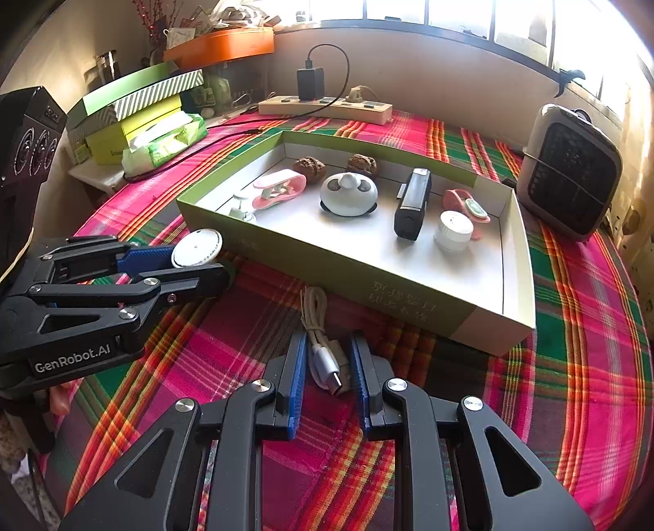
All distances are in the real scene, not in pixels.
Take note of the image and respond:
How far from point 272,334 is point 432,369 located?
0.294 feet

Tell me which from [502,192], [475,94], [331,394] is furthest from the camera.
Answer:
[475,94]

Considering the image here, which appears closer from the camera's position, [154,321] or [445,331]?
[154,321]

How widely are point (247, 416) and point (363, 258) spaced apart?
12.5 centimetres

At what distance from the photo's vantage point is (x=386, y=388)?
0.076 m

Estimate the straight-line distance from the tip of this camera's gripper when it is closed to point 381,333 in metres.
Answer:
0.030

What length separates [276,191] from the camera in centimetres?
19.5

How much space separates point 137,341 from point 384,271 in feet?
0.349

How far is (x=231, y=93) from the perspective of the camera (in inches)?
17.71

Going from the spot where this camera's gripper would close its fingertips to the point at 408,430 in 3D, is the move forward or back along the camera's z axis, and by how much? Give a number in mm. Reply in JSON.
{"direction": "back", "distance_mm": 72}

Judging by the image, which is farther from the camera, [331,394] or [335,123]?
[335,123]

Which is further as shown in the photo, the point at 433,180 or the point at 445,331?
the point at 433,180

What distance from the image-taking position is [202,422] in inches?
2.45

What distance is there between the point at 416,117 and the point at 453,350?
469mm

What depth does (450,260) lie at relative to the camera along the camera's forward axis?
0.163m

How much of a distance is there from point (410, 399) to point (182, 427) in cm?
7.0

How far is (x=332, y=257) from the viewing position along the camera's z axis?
0.124 m

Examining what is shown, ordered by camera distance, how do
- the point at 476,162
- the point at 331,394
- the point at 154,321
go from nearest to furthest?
the point at 154,321 < the point at 331,394 < the point at 476,162

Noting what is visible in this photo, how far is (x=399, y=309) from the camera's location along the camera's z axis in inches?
5.06

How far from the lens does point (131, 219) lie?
0.709 feet

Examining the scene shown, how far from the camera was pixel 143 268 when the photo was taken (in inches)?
4.99

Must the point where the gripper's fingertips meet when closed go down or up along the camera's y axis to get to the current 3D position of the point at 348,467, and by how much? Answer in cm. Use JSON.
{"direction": "down", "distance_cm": 5.1}

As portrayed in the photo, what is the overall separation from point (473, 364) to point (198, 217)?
0.651ft

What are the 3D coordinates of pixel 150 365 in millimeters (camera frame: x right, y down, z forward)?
(-106, 55, 119)

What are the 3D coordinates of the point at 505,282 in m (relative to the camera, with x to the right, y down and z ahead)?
(0.129, 0.006, 0.147)

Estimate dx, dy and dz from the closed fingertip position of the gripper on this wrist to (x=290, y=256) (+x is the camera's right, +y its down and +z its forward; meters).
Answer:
(-0.020, -0.046, 0.010)

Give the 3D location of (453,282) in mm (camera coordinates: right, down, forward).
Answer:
(85, 6, 151)
